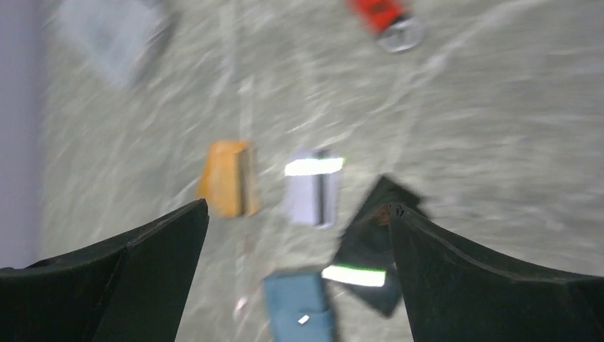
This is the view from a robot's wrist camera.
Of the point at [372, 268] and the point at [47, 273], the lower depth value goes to the point at [47, 273].
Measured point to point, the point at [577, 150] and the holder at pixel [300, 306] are 31.5 centimeters apart.
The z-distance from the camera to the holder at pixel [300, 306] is 36.0 centimeters.
